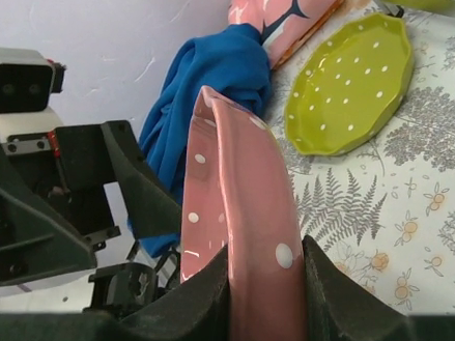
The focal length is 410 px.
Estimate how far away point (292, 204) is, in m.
0.12
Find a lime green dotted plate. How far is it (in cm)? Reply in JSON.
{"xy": [352, 83], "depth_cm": 50.4}
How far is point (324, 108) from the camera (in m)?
0.53
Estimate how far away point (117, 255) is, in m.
0.83
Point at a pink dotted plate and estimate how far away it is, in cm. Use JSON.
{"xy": [239, 204], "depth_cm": 11.1}
